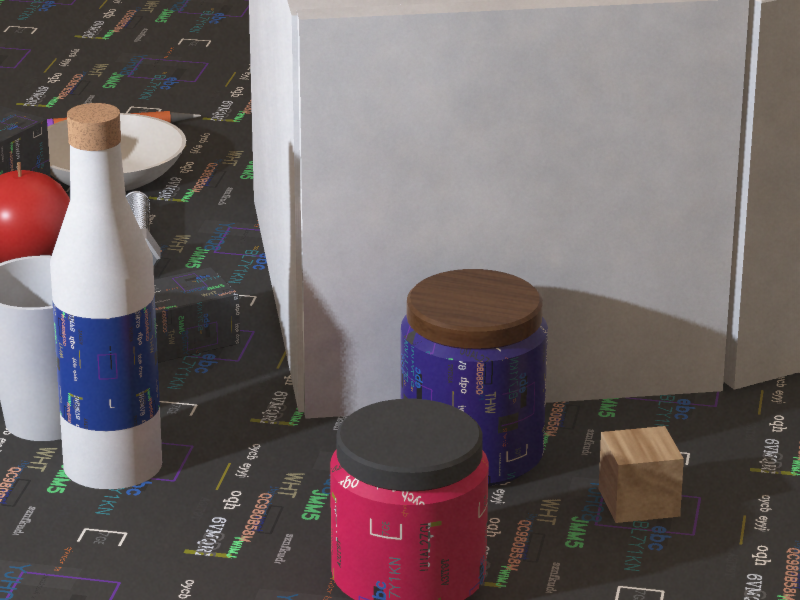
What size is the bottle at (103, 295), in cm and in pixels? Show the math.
Real span ≈ 23.6 cm
Edges: (91, 103), (115, 488)
Apparent span = √((115 - 91)² + (488 - 103)²) = 386 px
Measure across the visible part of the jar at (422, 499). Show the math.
Real span ≈ 8.6 cm
Edges: (331, 499), (487, 499)
Apparent span = 487 - 331 = 156 px
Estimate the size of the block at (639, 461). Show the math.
Real span ≈ 5.4 cm
Edges: (637, 429), (645, 519)
Apparent span = √((645 - 637)² + (519 - 429)²) = 90 px
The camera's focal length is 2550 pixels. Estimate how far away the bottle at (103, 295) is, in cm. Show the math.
Distance = focal length · real span / apparent span = 2550 · 23.6 / 386 = 155.9 cm
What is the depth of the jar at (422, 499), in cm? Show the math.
Distance = focal length · real span / apparent span = 2550 · 8.6 / 156 = 140.6 cm
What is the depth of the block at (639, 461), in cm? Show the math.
Distance = focal length · real span / apparent span = 2550 · 5.4 / 90 = 153.0 cm
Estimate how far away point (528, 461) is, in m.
1.53
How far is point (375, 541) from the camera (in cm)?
138.2
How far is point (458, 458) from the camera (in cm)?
137.2
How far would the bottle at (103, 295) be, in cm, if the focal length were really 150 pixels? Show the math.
Distance = focal length · real span / apparent span = 150 · 23.6 / 386 = 9.2 cm
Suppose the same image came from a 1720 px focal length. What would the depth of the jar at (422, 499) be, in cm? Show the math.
Distance = focal length · real span / apparent span = 1720 · 8.6 / 156 = 94.8 cm
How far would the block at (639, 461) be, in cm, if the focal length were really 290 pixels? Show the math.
Distance = focal length · real span / apparent span = 290 · 5.4 / 90 = 17.4 cm
